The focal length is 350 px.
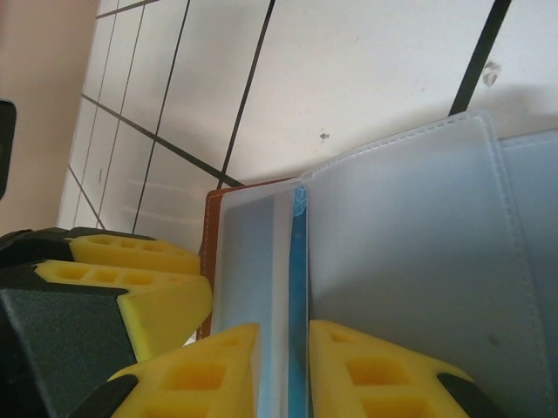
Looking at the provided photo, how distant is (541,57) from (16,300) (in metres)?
0.15

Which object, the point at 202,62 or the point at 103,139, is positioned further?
the point at 103,139

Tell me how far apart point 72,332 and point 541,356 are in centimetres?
12.4

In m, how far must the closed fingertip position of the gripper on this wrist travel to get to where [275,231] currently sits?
0.04

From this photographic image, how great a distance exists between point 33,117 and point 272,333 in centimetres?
53.0

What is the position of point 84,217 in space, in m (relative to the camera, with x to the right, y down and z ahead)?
(-0.216, 0.005, 0.381)

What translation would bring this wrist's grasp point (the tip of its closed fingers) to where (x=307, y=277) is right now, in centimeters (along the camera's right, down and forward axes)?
(0.7, -1.5, 1.2)

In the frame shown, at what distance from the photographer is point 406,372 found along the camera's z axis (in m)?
0.07

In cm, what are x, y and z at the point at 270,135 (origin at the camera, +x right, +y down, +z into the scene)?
(-0.3, -3.2, 14.2)

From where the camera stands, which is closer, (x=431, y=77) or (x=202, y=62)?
(x=431, y=77)

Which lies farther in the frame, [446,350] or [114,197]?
[114,197]

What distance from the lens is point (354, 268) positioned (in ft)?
0.31

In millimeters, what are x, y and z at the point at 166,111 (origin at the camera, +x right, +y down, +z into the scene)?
(-75, -67, 229)

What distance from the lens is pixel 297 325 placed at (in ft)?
0.34

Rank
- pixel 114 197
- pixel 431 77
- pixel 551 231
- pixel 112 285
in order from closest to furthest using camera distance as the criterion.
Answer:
1. pixel 551 231
2. pixel 431 77
3. pixel 112 285
4. pixel 114 197

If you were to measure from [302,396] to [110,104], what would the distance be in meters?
0.34

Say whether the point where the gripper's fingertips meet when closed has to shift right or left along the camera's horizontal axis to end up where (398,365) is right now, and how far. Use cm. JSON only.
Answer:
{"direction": "right", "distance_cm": 2.2}

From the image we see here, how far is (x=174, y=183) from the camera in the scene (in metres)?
0.21

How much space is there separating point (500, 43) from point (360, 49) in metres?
0.04

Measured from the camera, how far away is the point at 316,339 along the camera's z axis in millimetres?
79

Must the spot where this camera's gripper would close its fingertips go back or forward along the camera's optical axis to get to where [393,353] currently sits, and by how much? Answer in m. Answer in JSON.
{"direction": "back", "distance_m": 0.022}

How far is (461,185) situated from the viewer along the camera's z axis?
7.6 cm

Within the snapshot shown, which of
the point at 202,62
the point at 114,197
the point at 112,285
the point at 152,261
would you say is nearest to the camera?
the point at 112,285

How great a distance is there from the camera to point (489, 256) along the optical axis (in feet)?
0.23

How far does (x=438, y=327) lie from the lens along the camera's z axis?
0.08 metres

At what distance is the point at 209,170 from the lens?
0.18 meters

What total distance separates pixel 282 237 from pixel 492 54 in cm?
7.6
